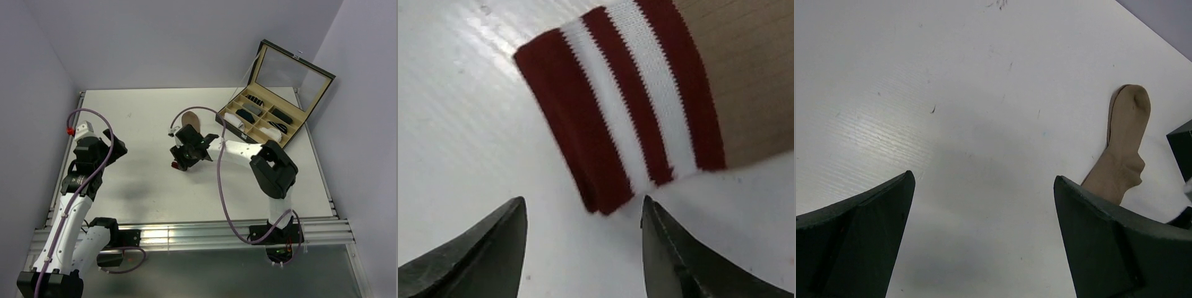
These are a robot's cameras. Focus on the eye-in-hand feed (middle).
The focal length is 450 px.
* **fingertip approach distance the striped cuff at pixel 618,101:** 0.04 metres
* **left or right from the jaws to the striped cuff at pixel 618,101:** right
